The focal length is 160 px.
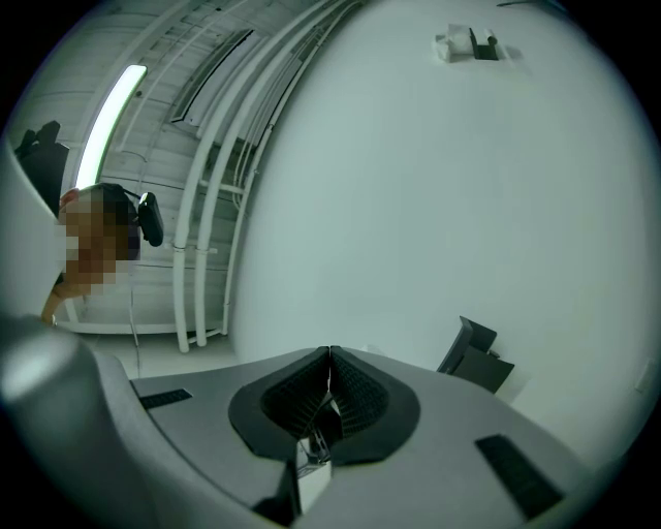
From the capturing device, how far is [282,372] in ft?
0.216

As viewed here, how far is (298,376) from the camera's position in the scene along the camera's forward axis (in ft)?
0.231

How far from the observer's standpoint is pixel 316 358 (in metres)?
0.088

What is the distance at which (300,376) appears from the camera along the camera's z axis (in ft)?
0.234

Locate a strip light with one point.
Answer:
[113,113]
